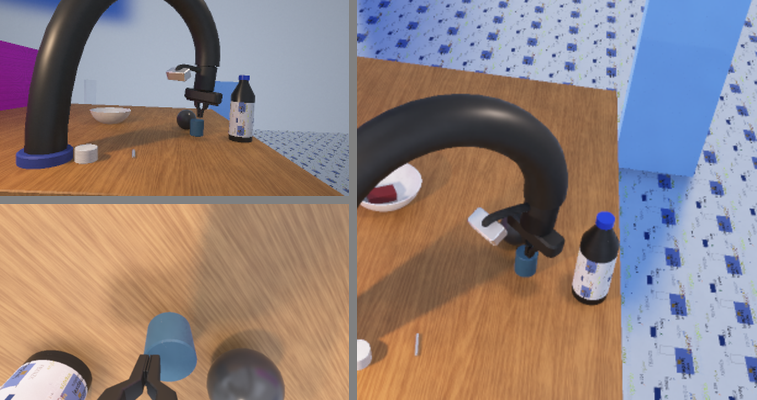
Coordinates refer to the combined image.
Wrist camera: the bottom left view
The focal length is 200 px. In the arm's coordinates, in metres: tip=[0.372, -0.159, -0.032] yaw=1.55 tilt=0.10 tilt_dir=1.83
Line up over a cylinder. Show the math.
Cylinder: pixel (171, 346)
Going straight down, the gripper lands at: (151, 352)
Offset right in the picture ≈ 0.015 m
Offset up in the picture ≈ 0.005 m
Picture right, in the arm's axes = (cos(yaw), sin(yaw)) = (cos(1.55), sin(1.55)) = (0.021, 1.000)
Picture up, in the arm's axes = (-sin(yaw), cos(yaw)) = (-1.000, 0.021)
Move = offset right × picture right + offset up × picture up = 0.015 × (0.021, 1.000) + 0.005 × (-1.000, 0.021) = (-0.005, 0.015) m
Target = tip + move = (0.372, -0.159) + (-0.005, 0.015) = (0.367, -0.144) m
Distance to move = √((-0.005)² + 0.015²) = 0.016 m
Lined up before moving (within 0.02 m)? 0.016 < 0.02, so yes
